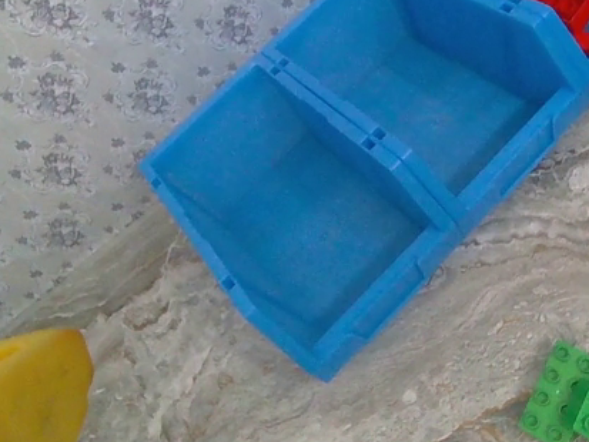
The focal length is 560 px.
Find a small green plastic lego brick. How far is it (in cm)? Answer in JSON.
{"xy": [568, 367], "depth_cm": 36.9}
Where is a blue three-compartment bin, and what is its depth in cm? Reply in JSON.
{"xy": [358, 147], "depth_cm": 42.5}
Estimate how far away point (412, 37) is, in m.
0.61
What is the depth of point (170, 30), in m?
0.55
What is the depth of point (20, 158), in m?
0.54
